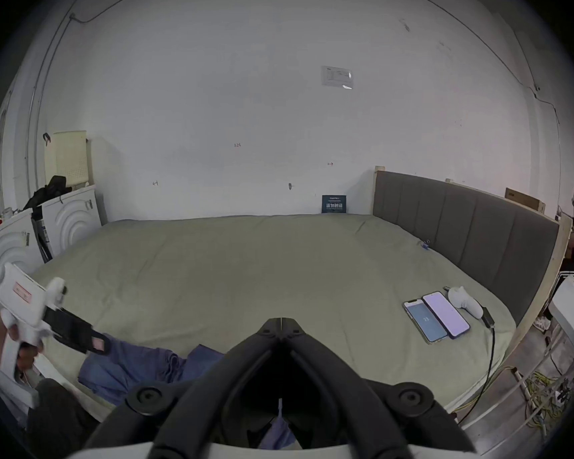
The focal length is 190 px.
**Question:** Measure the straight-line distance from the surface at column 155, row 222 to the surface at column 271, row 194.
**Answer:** About 82cm

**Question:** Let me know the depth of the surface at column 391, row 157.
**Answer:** About 121cm

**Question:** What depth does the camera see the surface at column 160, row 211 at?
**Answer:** About 120cm

